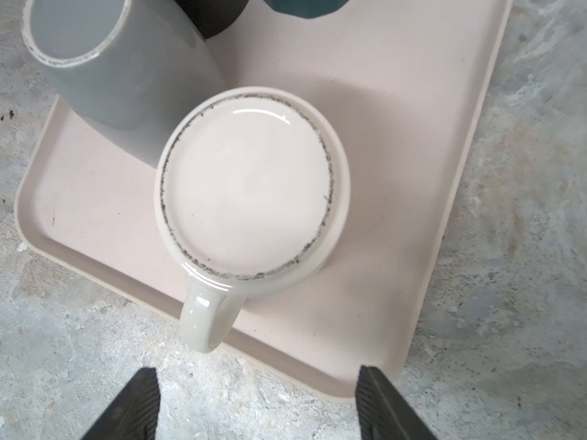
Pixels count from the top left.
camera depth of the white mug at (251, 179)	134 millimeters
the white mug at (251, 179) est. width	77 millimeters
